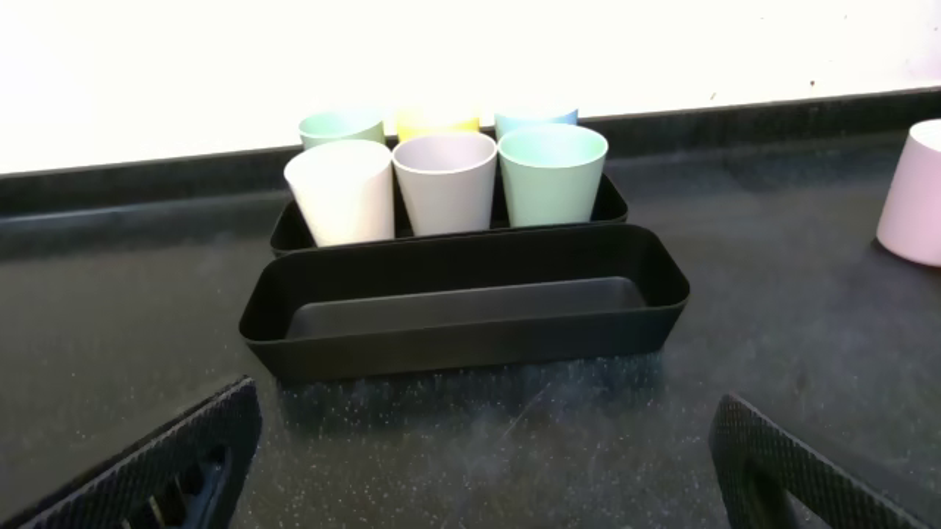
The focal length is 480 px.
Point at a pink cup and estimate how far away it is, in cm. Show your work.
Position in the image: (909, 222)
Endpoints: (908, 132), (908, 259)
Size in the image = 259 − 132 = 127 px
Physical size ≈ 9.0 cm
Distance from the camera = focal length × physical size / size in the image = 480 × 9.0 / 127 = 34.0 cm
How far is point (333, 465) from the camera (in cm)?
24.7
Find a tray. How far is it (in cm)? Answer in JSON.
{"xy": [422, 303], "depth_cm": 34.6}
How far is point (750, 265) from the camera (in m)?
0.35
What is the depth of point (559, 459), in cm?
24.1
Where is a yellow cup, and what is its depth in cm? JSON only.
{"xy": [430, 119], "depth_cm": 42.9}
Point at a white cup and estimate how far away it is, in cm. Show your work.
Position in the image: (358, 160)
Endpoints: (296, 197), (391, 186)
Size in the image = √((391 − 296)² + (197 − 186)²) = 96 px
Physical size ≈ 6.6 cm
Distance from the camera = focal length × physical size / size in the image = 480 × 6.6 / 96 = 33.0 cm
